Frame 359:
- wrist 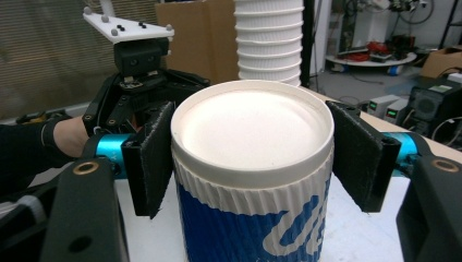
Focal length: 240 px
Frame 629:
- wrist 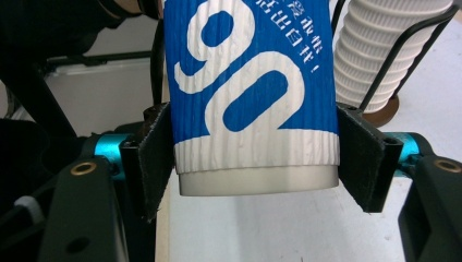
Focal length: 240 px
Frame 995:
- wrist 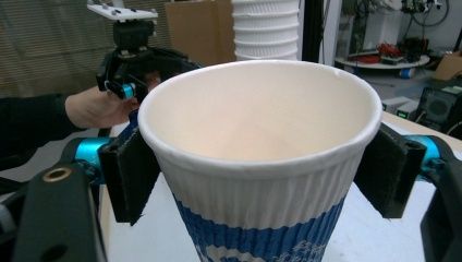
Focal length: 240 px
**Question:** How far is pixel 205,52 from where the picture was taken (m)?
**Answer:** 1.92 m

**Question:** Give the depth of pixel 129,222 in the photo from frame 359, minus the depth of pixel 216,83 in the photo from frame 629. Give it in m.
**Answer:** 0.25 m

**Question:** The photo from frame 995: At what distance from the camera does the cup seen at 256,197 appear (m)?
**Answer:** 0.06 m

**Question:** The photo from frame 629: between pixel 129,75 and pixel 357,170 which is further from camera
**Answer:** pixel 129,75

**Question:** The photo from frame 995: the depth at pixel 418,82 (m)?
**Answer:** 2.37 m

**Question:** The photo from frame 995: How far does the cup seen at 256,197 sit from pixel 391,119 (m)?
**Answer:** 0.53 m

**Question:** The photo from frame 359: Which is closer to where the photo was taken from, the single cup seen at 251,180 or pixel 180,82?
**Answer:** the single cup seen at 251,180

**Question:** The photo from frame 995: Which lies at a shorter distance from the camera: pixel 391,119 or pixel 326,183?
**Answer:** pixel 326,183

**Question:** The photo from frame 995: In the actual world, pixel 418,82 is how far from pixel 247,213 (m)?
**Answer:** 3.03 m

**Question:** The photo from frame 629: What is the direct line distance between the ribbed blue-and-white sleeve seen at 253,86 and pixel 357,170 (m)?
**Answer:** 0.05 m

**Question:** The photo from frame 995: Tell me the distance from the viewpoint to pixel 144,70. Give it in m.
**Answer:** 0.33 m

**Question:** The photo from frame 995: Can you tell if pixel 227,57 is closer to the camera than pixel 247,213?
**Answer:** nope

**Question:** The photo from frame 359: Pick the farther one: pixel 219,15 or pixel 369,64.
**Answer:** pixel 369,64

